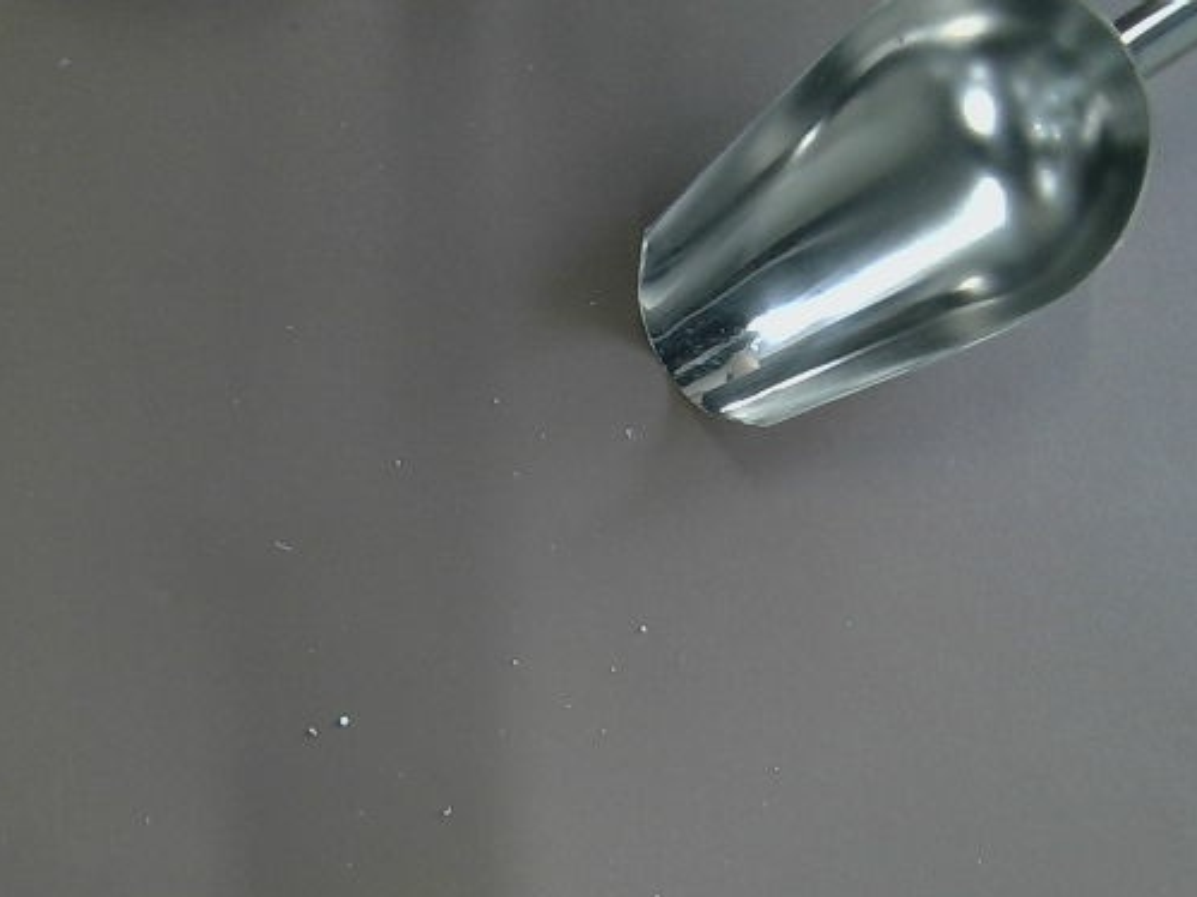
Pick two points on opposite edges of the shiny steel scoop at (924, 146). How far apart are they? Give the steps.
Physical size ≈ 9.6 cm
Edges: (833, 47), (1061, 294)
Size in pixels = sqrt((1061 - 833)^2 + (294 - 47)^2) = 336 px
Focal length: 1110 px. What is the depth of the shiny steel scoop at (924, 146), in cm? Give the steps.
Distance from the camera = focal length * physical size / size in pixels = 1110 * 9.6 / 336 = 31.7 cm
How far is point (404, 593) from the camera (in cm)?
36.1
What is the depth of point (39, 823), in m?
0.371
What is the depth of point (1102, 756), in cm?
34.8
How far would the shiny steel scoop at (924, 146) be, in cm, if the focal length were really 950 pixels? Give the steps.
Distance from the camera = focal length * physical size / size in pixels = 950 * 9.6 / 336 = 27.1 cm
